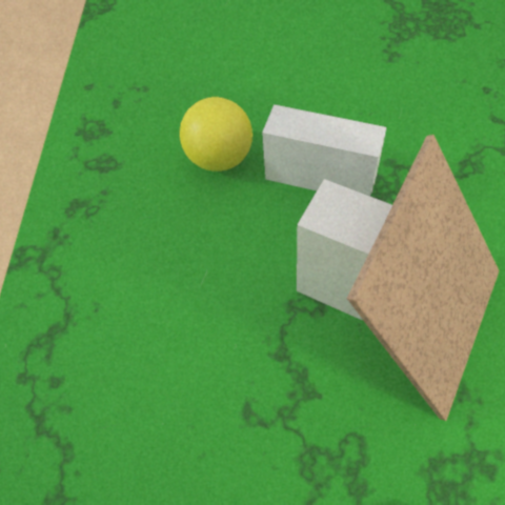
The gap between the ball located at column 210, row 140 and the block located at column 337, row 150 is 1.7 cm.
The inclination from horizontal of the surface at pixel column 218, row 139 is 51 deg.
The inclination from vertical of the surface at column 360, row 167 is 0 deg.
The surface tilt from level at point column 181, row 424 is 0 deg.
